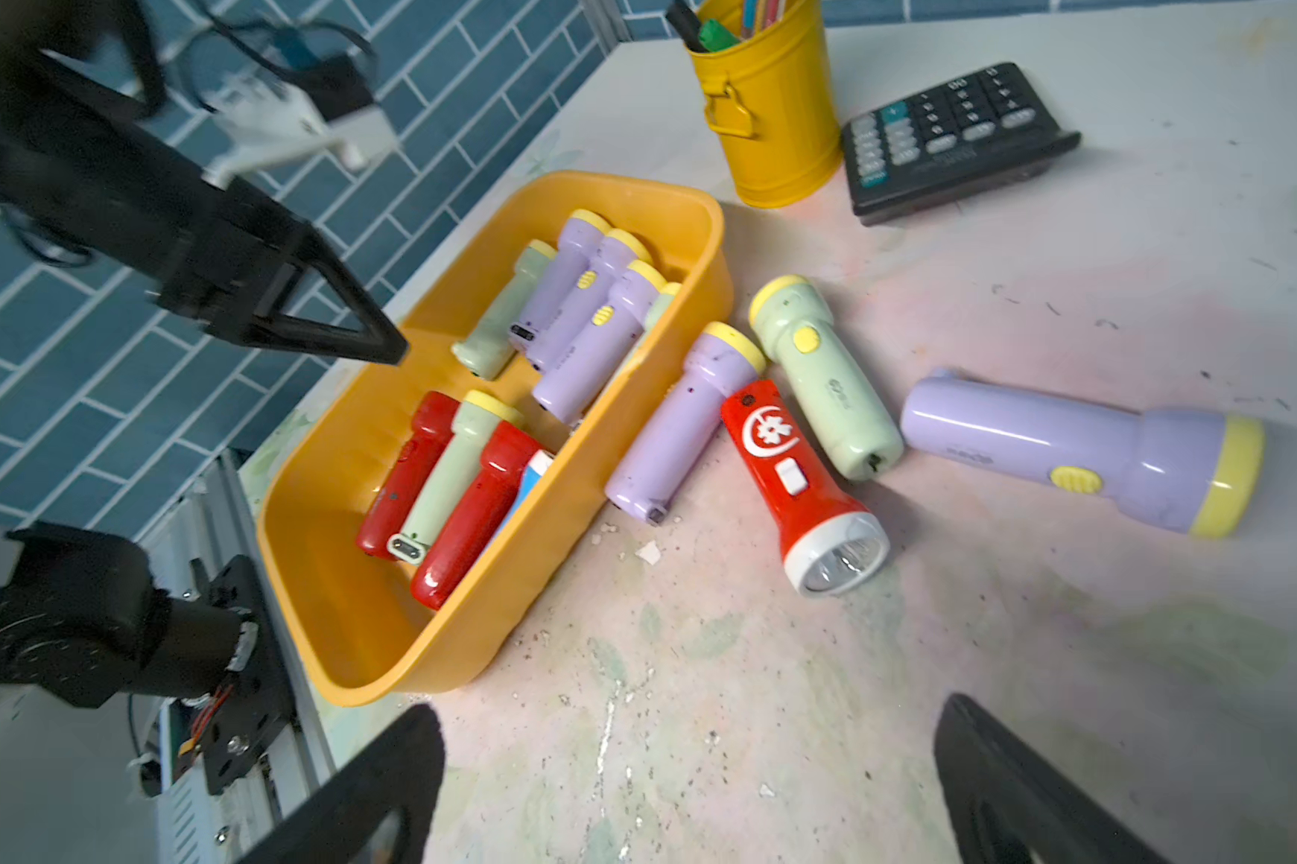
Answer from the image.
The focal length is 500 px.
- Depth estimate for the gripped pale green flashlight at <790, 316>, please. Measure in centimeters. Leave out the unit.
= 29.5
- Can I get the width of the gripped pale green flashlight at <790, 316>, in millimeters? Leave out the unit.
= 36
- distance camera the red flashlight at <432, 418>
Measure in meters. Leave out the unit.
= 0.383
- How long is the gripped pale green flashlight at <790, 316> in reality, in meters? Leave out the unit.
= 0.123
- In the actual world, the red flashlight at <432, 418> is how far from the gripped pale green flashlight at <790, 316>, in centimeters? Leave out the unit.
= 27.2
